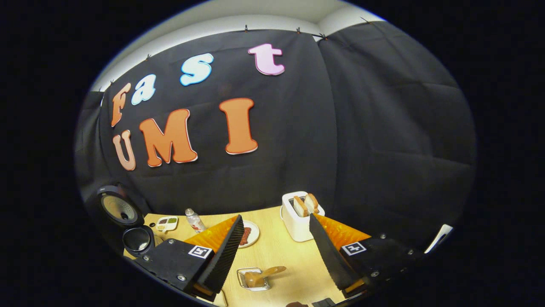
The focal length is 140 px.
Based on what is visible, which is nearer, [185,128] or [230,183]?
[185,128]

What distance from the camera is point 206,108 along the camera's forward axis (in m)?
0.554

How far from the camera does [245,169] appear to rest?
670 mm

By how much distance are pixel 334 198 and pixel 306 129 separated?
55.3cm

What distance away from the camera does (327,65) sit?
2.121ft

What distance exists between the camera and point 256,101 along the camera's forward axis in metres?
0.600

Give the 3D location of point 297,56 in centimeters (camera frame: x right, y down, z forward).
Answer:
(13.7, -65.3, 57.4)

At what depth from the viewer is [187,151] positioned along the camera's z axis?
1.903ft

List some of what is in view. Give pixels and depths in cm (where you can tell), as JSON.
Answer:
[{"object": "open rice cooker", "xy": [135, 239]}, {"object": "wooden spoon", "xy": [261, 275]}, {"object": "small clear holder", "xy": [242, 279]}, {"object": "small bottle", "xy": [194, 219], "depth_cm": 42.8}, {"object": "plate", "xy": [253, 233], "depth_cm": 49.1}, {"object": "little dish", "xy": [166, 223]}]

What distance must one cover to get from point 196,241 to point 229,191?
64.9cm

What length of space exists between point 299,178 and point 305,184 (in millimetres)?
67

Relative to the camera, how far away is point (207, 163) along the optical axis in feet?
2.047

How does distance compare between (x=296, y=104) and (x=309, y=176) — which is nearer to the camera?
(x=296, y=104)

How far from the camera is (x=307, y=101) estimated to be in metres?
0.651

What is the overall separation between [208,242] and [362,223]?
2.771 ft

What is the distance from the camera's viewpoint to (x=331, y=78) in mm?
660

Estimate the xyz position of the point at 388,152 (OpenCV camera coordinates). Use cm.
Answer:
(52.6, -2.2, 45.7)
